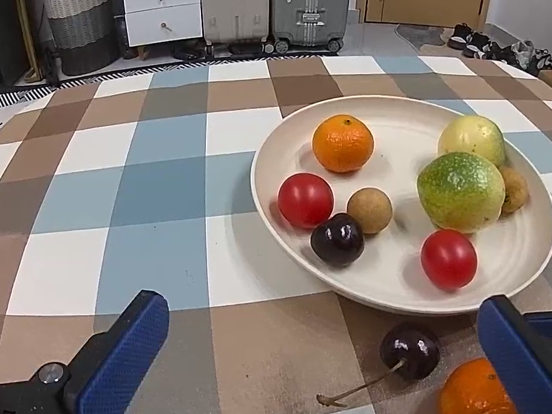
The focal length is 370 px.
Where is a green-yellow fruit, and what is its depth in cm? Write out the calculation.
Location: (460, 188)
Opposite edges: (443, 154), (480, 228)
Span in the image = sqrt((480 - 443)^2 + (228 - 154)^2) = 83 px
Actual span ≈ 5.3 cm
Depth = focal length * actual span / span in the image = 370 * 5.3 / 83 = 23.6 cm
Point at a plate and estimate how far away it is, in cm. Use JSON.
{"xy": [514, 248], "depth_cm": 23.6}
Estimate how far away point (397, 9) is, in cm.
220.6
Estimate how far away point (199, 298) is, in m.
0.203
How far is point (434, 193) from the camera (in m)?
0.229
